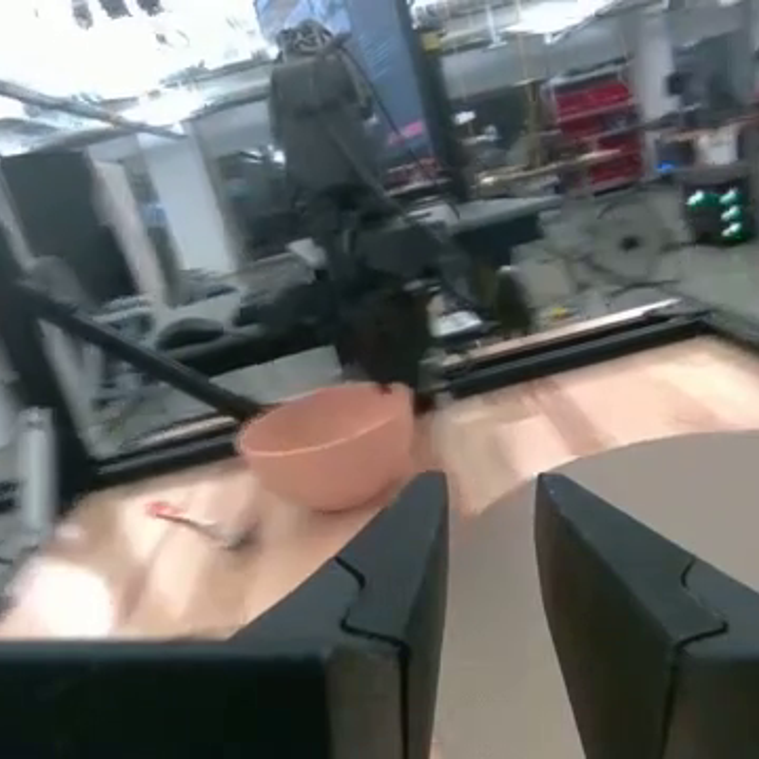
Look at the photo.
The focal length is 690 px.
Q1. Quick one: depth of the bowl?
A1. 52.8 cm.

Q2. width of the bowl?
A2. 13.4 cm.

